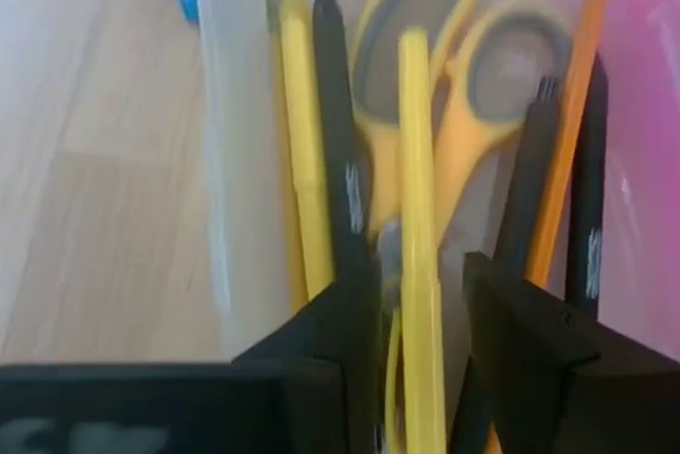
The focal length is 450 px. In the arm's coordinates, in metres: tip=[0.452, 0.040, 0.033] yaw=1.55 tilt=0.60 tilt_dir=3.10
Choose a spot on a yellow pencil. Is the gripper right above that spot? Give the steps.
Yellow pencil: at (417, 222)
Going straight down, the gripper lands at: (419, 286)
Offset right in the picture ~ 0.001 m
Offset up in the picture ~ 0.019 m
Picture right, in the arm's axes = (cos(yaw), sin(yaw)) = (cos(1.55), sin(1.55)) = (0.021, 1.000)
Picture up, in the arm's axes = (-sin(yaw), cos(yaw)) = (-1.000, 0.021)
Move = offset right * picture right + offset up * picture up = 0.001 * (0.021, 1.000) + 0.019 * (-1.000, 0.021) = (-0.019, 0.001) m
Target = tip + move = (0.452, 0.040) + (-0.019, 0.001) = (0.433, 0.041) m
Distance to move = sqrt((-0.019)**2 + 0.001**2) = 0.019 m
Lined up (within 0.02 m)? 0.019 < 0.02, so yes
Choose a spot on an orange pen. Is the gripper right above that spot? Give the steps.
Orange pen: at (563, 167)
Going straight down, the gripper lands at: (419, 286)
Offset right in the picture ~ 0.045 m
Offset up in the picture ~ 0.036 m
Picture right, in the arm's axes = (cos(yaw), sin(yaw)) = (cos(1.55), sin(1.55)) = (0.021, 1.000)
Picture up, in the arm's axes = (-sin(yaw), cos(yaw)) = (-1.000, 0.021)
Move = offset right * picture right + offset up * picture up = 0.045 * (0.021, 1.000) + 0.036 * (-1.000, 0.021) = (-0.035, 0.046) m
Target = tip + move = (0.452, 0.040) + (-0.035, 0.046) = (0.417, 0.086) m
Distance to move = sqrt((-0.035)**2 + 0.046**2) = 0.058 m
Lined up (within 0.02 m)? 0.058 >= 0.02, so no
